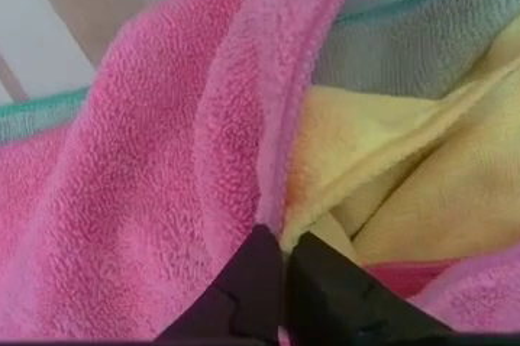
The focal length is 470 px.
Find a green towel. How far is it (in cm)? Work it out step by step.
Pixel: (2, 123)
Opposite edges: (24, 101), (31, 135)
Apparent span = √((31 − 24)² + (135 − 101)²) = 35 px
True span ≈ 1.7 cm
Distance = focal length × true span ÷ apparent span = 470 × 1.7 ÷ 35 = 22.8 cm
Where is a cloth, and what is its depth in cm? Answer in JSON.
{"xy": [63, 239], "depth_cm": 18.4}
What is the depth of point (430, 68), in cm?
17.1
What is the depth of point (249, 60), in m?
0.138
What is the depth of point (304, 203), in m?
0.113
